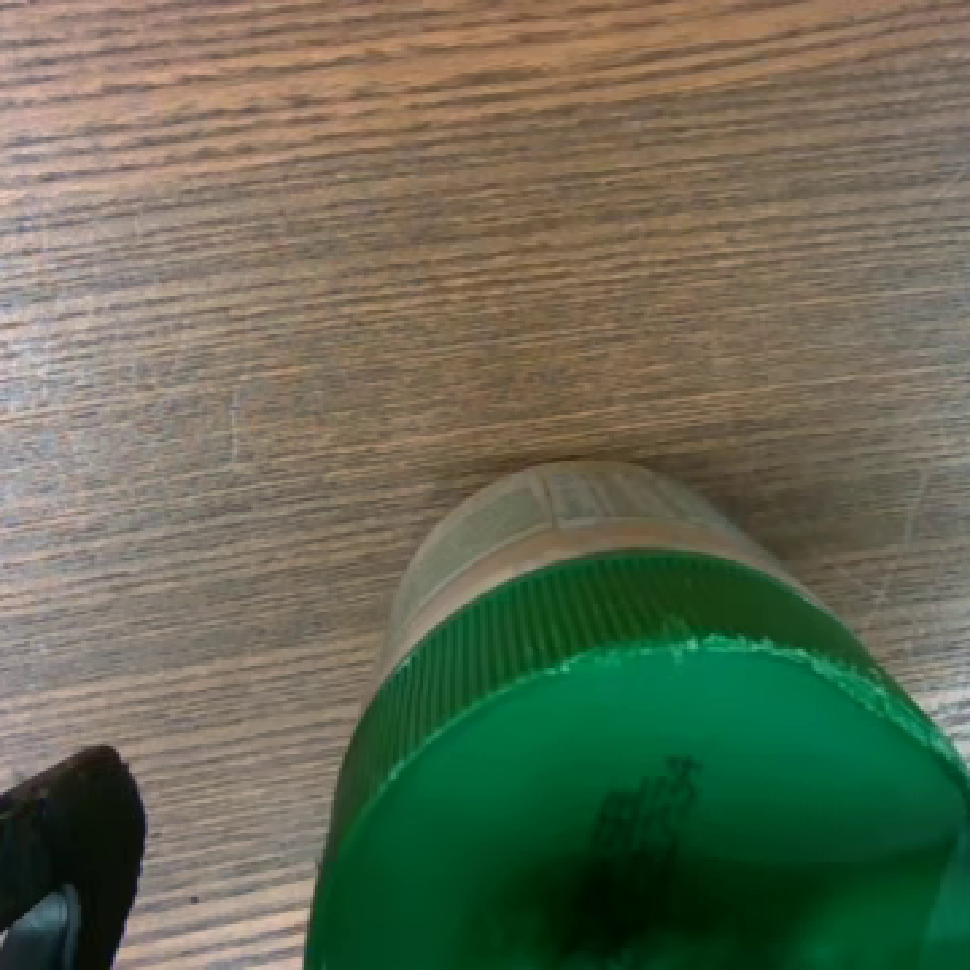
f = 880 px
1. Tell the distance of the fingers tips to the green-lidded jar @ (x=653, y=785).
about 22mm
